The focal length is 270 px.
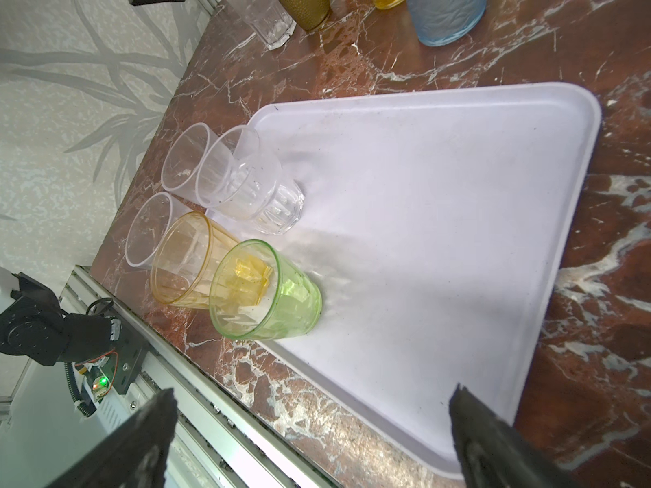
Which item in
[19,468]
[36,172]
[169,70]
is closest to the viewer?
[19,468]

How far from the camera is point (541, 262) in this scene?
0.628 feet

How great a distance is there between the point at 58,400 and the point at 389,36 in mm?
733

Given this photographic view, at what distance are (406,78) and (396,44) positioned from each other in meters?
0.057

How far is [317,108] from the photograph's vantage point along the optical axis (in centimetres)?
35.4

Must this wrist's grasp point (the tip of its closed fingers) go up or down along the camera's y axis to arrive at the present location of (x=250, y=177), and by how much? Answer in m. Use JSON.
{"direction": "up", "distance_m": 0.105}

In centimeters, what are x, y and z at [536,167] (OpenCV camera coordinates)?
(15.5, -5.3, 21.3)

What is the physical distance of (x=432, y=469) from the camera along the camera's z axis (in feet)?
0.561

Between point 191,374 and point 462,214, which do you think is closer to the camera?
point 462,214

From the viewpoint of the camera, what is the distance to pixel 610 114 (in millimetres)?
206

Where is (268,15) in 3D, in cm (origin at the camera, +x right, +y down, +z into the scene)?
(-9.0, -33.1, 42.3)

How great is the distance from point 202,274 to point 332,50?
34.5 centimetres

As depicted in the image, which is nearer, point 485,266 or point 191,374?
point 485,266

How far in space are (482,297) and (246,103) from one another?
1.455ft

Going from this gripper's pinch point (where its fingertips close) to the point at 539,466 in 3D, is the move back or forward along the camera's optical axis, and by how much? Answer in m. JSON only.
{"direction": "back", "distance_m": 0.029}

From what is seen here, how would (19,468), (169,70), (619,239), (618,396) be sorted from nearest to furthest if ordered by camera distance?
1. (618,396)
2. (619,239)
3. (19,468)
4. (169,70)

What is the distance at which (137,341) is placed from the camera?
1.221 ft

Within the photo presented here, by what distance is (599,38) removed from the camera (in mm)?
226

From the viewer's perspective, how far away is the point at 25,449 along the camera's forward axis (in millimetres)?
449

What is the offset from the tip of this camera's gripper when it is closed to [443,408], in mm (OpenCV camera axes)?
(86, 53, 96)

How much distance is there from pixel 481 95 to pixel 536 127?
51 mm

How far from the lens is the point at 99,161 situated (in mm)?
615

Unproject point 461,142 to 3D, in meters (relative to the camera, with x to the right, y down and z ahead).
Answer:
(0.117, -0.083, 0.248)

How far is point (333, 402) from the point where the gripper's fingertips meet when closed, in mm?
153

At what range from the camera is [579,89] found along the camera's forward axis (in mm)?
206

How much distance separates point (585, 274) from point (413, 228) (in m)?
0.111
